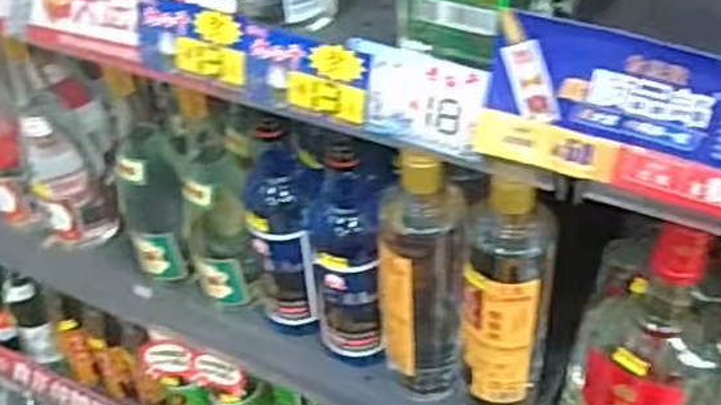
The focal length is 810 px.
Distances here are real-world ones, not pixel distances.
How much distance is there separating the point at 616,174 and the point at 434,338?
0.283 meters

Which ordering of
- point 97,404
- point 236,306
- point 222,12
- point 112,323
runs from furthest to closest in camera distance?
point 97,404, point 112,323, point 236,306, point 222,12

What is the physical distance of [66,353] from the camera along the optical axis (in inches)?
43.04

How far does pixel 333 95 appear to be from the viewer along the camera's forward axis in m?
0.491

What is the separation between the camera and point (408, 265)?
1.966 ft

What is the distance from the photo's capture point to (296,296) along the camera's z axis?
73.3 cm

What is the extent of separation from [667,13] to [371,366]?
1.273ft

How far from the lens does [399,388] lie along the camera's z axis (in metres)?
0.707

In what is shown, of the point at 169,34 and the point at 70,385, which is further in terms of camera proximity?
the point at 70,385

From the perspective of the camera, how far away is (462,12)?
0.436 m

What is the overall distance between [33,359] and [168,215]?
512 millimetres

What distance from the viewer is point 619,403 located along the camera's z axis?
1.944 ft

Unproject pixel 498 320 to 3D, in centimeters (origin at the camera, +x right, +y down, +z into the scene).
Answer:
(10.2, 8.7, 59.5)

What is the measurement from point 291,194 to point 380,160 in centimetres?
10.2

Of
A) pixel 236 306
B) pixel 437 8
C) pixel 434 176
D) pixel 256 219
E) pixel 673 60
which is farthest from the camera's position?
pixel 236 306

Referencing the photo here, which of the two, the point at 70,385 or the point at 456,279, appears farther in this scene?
the point at 70,385

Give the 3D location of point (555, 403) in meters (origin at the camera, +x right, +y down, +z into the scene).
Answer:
(0.167, 0.172, 0.693)

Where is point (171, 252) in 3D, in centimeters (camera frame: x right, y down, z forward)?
(-18.5, 4.9, 78.5)

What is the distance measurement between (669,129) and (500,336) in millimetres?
248

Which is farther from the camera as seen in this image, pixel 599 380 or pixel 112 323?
pixel 112 323

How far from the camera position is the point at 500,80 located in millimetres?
435

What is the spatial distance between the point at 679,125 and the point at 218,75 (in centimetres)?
28.2

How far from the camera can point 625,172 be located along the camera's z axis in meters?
0.421
